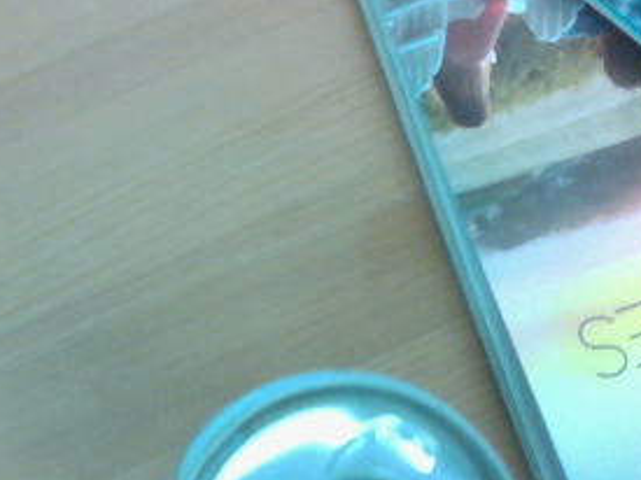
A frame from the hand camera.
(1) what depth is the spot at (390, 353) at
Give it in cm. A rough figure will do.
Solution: 35
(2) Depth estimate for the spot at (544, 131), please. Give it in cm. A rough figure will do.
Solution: 36
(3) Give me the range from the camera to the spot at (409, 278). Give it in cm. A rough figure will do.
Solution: 35
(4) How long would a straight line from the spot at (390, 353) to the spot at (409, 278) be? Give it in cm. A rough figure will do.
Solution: 2
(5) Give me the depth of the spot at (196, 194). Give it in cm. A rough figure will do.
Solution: 35
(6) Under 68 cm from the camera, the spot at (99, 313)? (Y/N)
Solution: Y
